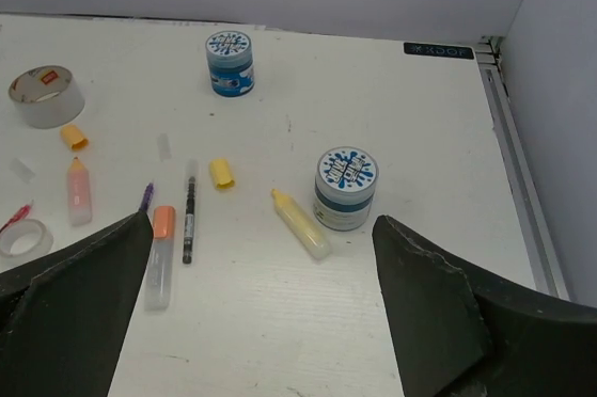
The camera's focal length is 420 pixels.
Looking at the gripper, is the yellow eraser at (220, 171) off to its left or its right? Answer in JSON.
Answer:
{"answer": "left"}
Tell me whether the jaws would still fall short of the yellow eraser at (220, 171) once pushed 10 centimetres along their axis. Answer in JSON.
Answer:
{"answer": true}
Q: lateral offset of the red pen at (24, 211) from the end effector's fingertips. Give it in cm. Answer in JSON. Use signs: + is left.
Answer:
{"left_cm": 29.4}
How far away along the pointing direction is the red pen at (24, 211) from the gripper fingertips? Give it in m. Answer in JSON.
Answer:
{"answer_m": 0.192}
